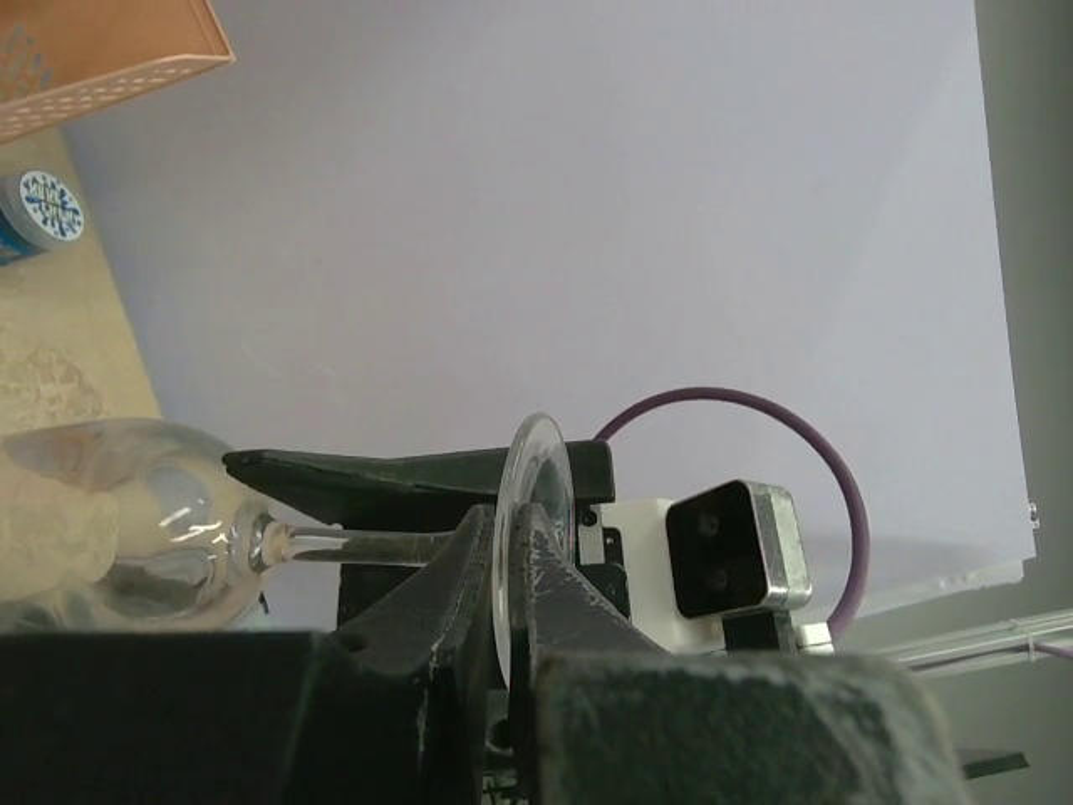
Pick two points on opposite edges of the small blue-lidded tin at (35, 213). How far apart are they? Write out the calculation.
Physical size ~ 6.2 cm
Opposite edges: (26, 171), (44, 250)
Apparent size = sqrt((44 - 26)**2 + (250 - 171)**2) = 81 px
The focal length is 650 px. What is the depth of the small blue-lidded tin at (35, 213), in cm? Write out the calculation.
Distance from the camera = focal length * physical size / apparent size = 650 * 6.2 / 81 = 49.8 cm
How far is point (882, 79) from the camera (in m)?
0.650
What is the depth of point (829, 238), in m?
0.690
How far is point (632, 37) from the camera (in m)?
0.656
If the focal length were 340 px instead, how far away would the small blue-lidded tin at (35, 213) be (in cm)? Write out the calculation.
Distance from the camera = focal length * physical size / apparent size = 340 * 6.2 / 81 = 26.0 cm
